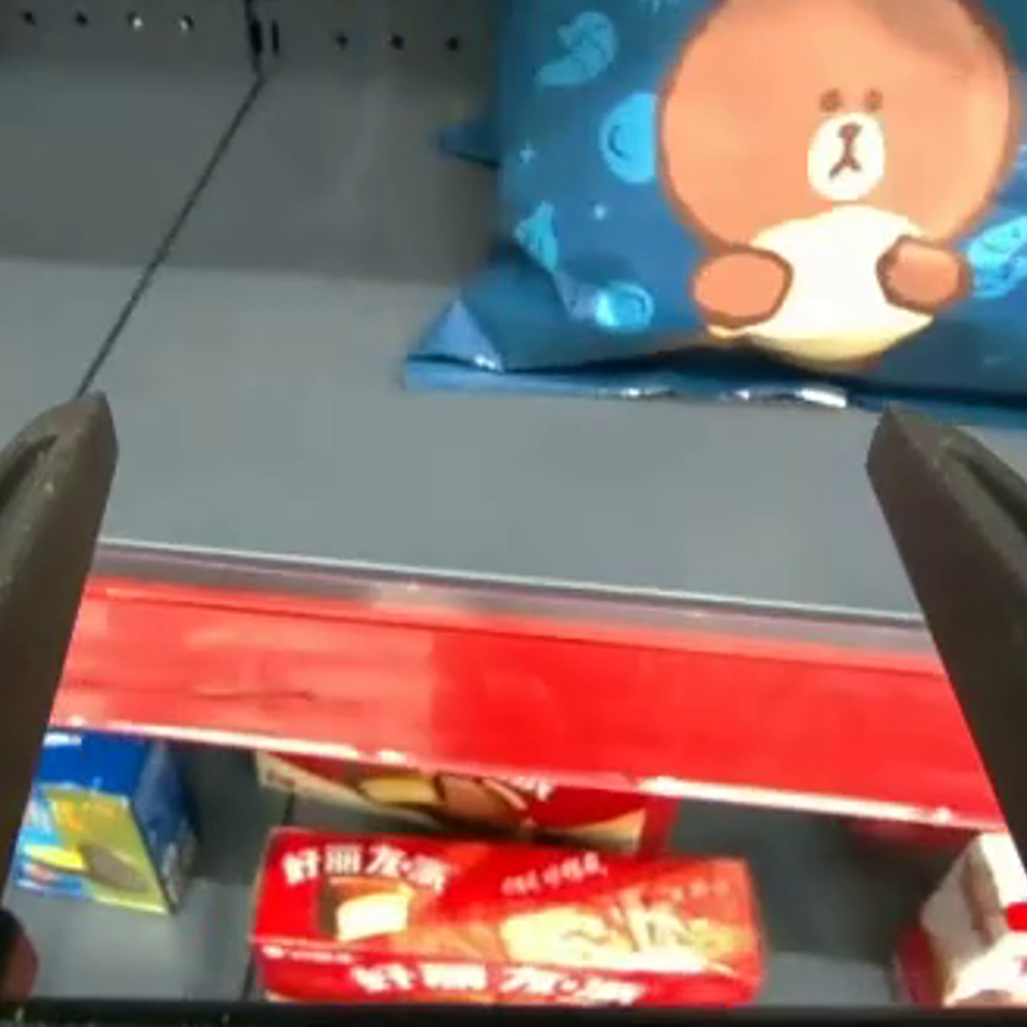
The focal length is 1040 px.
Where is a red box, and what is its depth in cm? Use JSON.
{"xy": [402, 918], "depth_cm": 50.1}
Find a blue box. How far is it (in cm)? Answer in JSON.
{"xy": [108, 834], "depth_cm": 54.2}
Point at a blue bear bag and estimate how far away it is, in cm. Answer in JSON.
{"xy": [818, 133], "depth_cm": 26.3}
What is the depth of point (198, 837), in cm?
62.2
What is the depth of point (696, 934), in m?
0.492
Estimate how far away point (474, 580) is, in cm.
25.2
